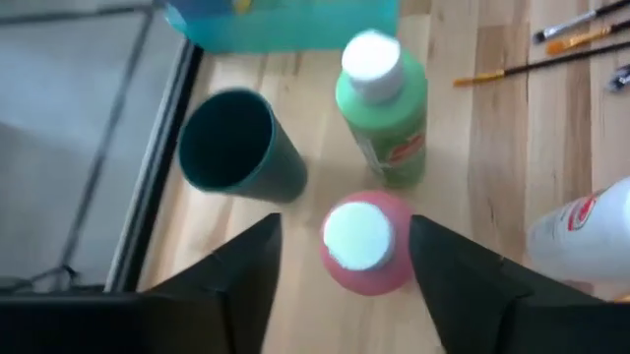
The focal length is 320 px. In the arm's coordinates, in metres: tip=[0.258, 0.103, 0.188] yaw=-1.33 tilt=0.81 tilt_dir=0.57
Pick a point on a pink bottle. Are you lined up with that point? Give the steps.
Pink bottle: at (364, 244)
Spot straight below the gripper: (357, 246)
Gap right in the picture ≈ 0.003 m
Gap up in the picture ≈ 0.000 m
Picture right, in the arm's axes = (cos(yaw), sin(yaw)) = (cos(-1.33), sin(-1.33)) = (0.238, -0.971)
Picture up, in the arm's axes = (-sin(yaw), cos(yaw)) = (0.971, 0.238)
Move = gap right × picture right + gap up × picture up = 0.003 × (0.238, -0.971) + 0.000 × (0.971, 0.238) = (0.001, -0.003) m
Goal = tip + move = (0.258, 0.103) + (0.001, -0.003) = (0.259, 0.100) m
Length of the move = √(0.001² + (-0.003)²) = 0.003 m
Lined up (within 0.02 m)? 0.003 < 0.02, so yes
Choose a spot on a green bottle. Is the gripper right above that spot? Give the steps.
Green bottle: at (381, 83)
Spot straight below the gripper: (357, 246)
Gap right in the picture ≈ 0.015 m
Gap up in the picture ≈ 0.075 m
Picture right, in the arm's axes = (cos(yaw), sin(yaw)) = (cos(-1.33), sin(-1.33)) = (0.238, -0.971)
Picture up, in the arm's axes = (-sin(yaw), cos(yaw)) = (0.971, 0.238)
Move = gap right × picture right + gap up × picture up = 0.015 × (0.238, -0.971) + 0.075 × (0.971, 0.238) = (0.076, 0.003) m
Goal = tip + move = (0.258, 0.103) + (0.076, 0.003) = (0.334, 0.106) m
Length of the move = √(0.076² + 0.003²) = 0.076 m
Lined up (within 0.02 m)? 0.076 ≥ 0.02, so no
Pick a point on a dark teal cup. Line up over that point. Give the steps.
Dark teal cup: at (241, 160)
Spot straight below the gripper: (357, 246)
Gap right in the picture ≈ -0.129 m
Gap up in the picture ≈ 0.110 m
Picture right, in the arm's axes = (cos(yaw), sin(yaw)) = (cos(-1.33), sin(-1.33)) = (0.238, -0.971)
Picture up, in the arm's axes = (-sin(yaw), cos(yaw)) = (0.971, 0.238)
Move = gap right × picture right + gap up × picture up = -0.129 × (0.238, -0.971) + 0.110 × (0.971, 0.238) = (0.076, 0.151) m
Goal = tip + move = (0.258, 0.103) + (0.076, 0.151) = (0.334, 0.254) m
Length of the move = √(0.076² + 0.151²) = 0.169 m
Lined up before moving (within 0.02 m)? 0.169 ≥ 0.02, so no
